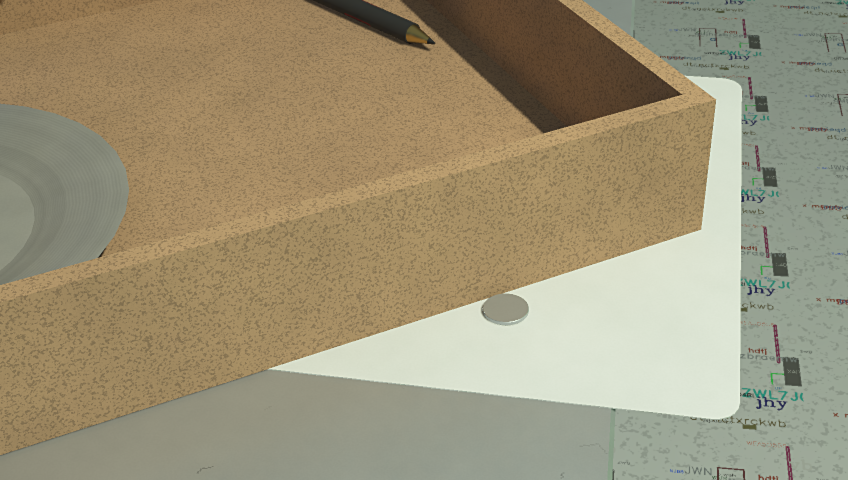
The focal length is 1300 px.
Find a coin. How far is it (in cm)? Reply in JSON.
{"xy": [505, 309], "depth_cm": 60.4}
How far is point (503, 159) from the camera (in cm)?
57.3
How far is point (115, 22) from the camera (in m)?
0.859
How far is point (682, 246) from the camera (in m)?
0.643
